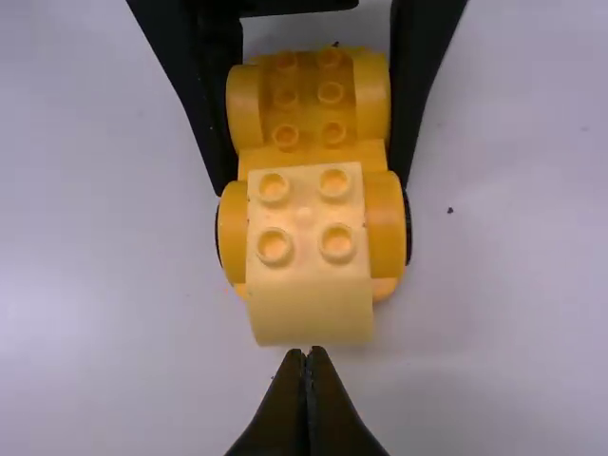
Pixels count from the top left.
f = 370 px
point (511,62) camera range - 15.6 cm
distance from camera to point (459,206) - 13.7 cm
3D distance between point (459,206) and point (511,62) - 7.2 cm
